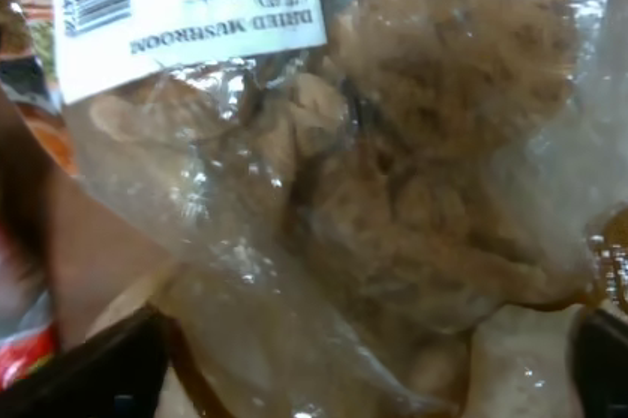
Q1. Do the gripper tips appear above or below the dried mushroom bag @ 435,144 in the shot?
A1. below

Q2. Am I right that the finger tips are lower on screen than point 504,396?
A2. no

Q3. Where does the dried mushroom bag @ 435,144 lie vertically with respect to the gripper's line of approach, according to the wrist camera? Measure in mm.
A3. 33 up

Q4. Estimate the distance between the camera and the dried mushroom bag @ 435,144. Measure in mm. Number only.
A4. 96

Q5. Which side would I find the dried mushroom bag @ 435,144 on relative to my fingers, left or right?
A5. right

